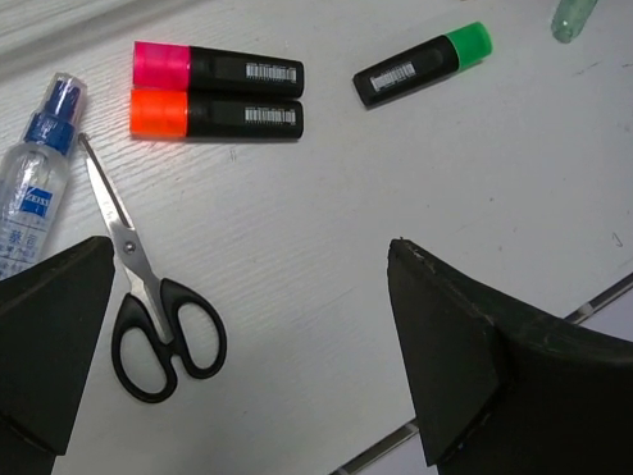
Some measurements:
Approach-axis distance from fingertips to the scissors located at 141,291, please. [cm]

5.7 cm

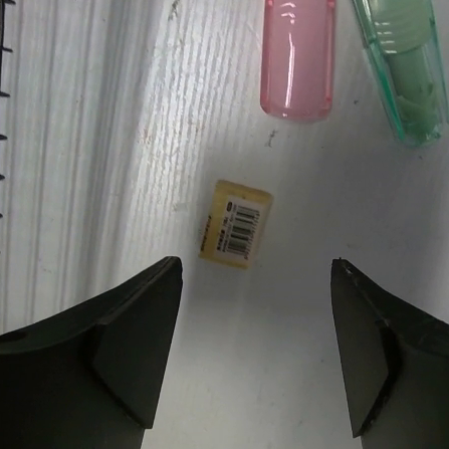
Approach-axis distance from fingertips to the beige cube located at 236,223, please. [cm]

1.9 cm

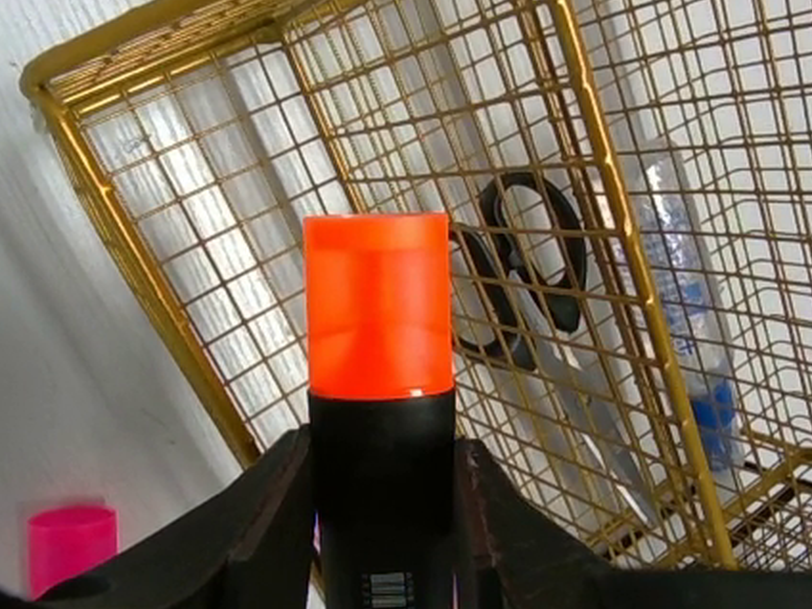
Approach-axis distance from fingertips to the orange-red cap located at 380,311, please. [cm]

0.5 cm

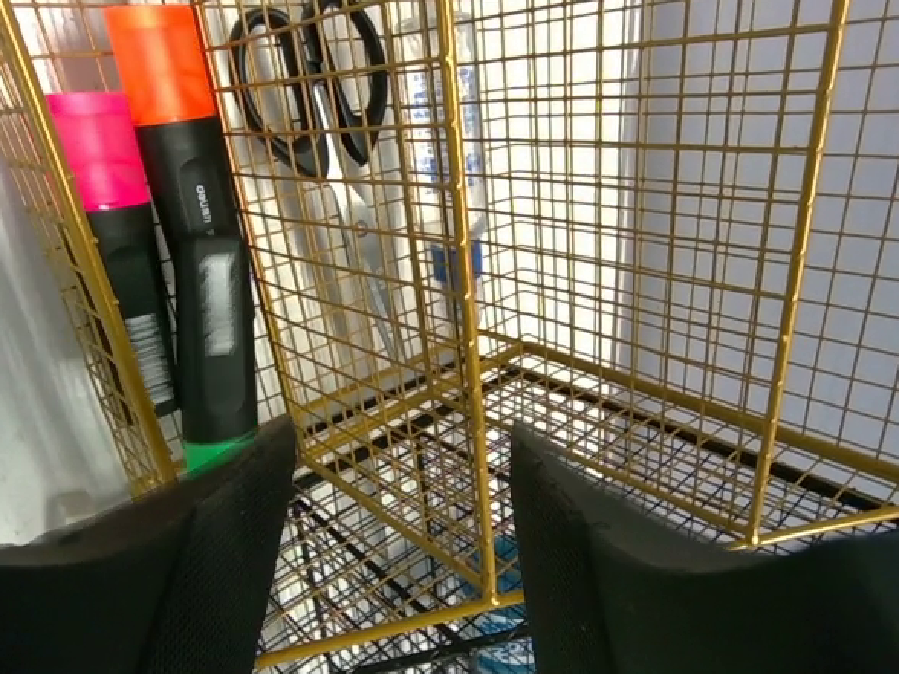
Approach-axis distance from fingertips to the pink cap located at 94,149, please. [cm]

7.5 cm

